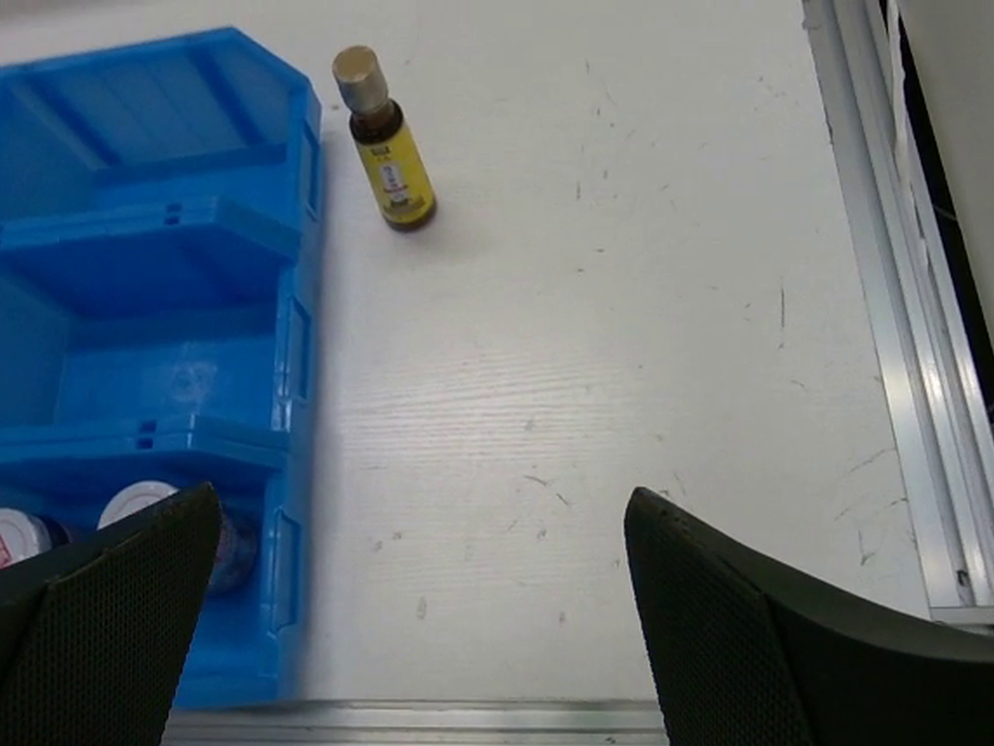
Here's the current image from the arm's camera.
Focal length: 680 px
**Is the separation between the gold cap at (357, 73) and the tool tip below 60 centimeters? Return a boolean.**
True

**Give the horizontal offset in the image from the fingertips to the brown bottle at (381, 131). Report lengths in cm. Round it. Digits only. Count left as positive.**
4

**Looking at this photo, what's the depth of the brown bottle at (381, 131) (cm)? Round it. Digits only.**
44

